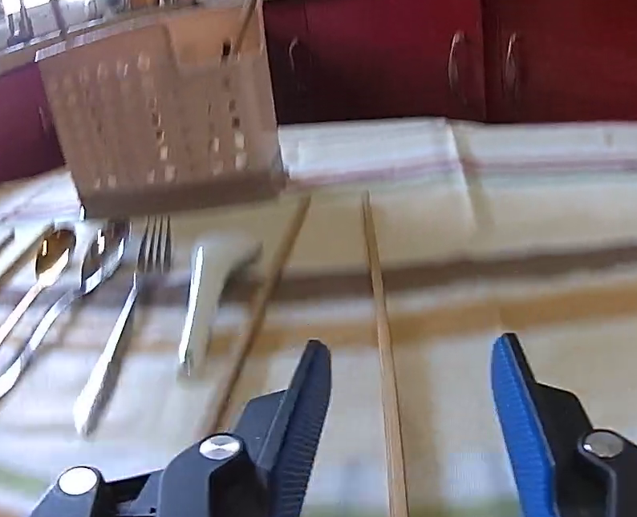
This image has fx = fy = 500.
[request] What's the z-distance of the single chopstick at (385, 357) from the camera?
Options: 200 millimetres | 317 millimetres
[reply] 200 millimetres
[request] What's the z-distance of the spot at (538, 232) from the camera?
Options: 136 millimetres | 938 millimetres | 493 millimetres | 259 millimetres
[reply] 259 millimetres
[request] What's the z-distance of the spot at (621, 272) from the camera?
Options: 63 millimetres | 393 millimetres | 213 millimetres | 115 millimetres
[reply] 213 millimetres
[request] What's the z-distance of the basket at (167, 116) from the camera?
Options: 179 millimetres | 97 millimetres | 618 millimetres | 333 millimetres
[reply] 333 millimetres
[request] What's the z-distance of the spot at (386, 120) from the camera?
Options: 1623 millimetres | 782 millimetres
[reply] 782 millimetres
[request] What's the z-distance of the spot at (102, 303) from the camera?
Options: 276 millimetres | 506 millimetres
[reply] 276 millimetres
